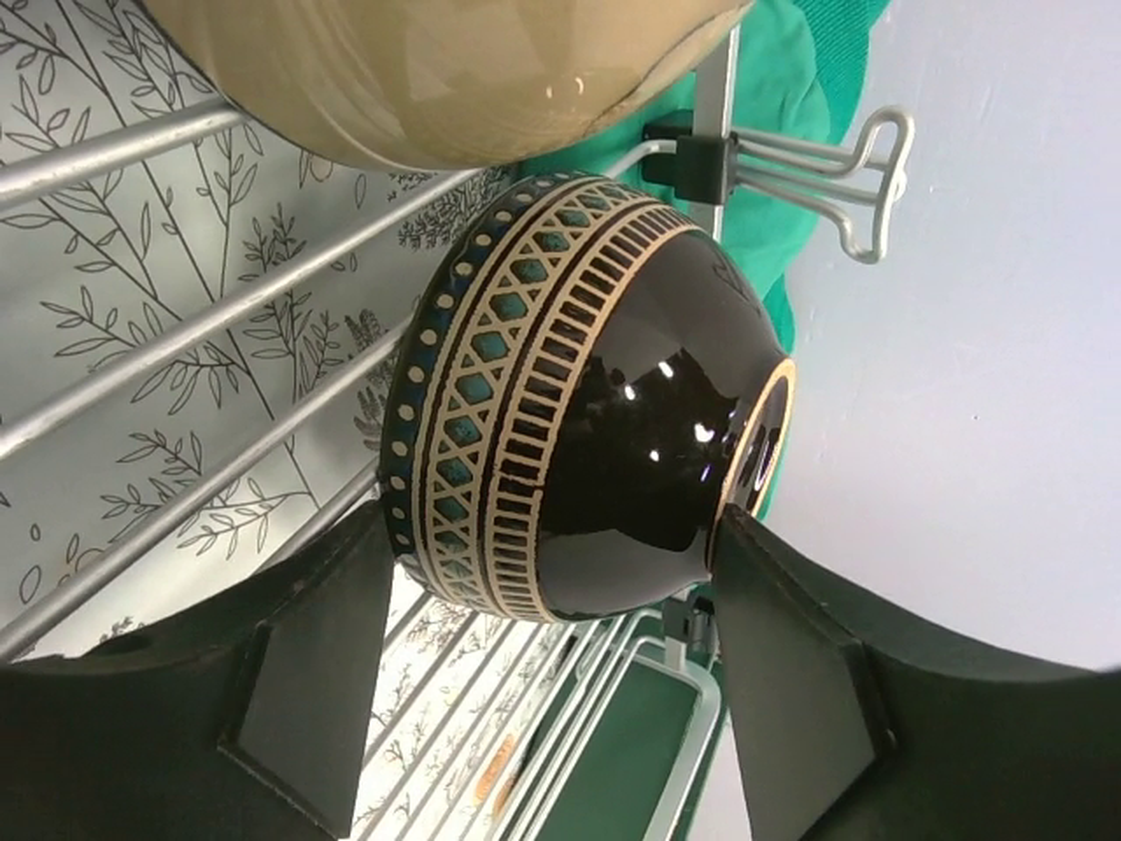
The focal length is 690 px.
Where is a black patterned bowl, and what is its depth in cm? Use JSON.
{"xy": [592, 389], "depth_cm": 12.5}
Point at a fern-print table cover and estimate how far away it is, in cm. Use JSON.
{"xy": [114, 258], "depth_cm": 12.3}
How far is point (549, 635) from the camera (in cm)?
38.1
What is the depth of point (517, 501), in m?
0.128
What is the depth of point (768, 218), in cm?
24.8
